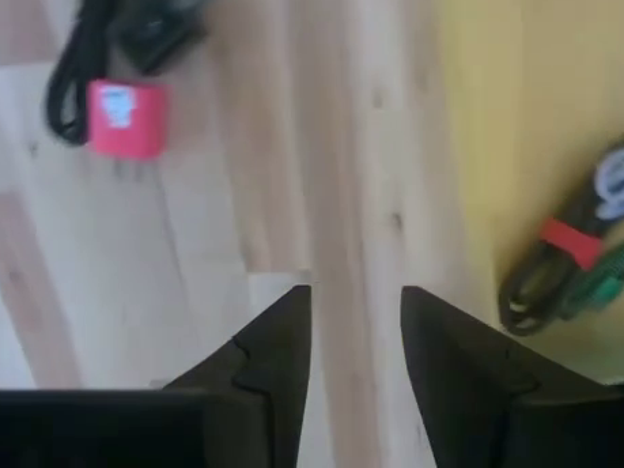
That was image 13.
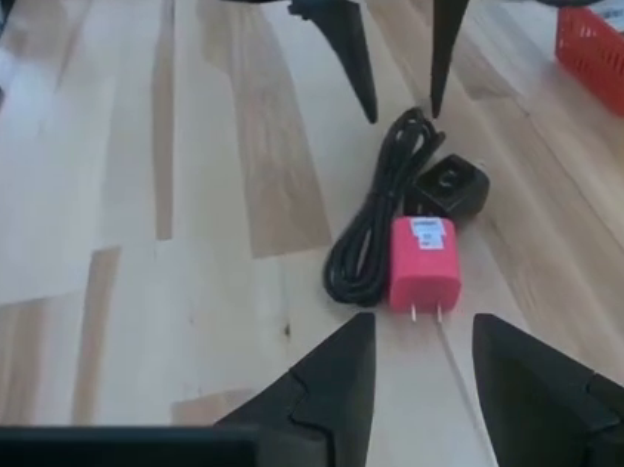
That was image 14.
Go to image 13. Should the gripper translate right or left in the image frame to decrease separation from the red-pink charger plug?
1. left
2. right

1. left

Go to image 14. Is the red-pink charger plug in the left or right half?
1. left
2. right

2. right

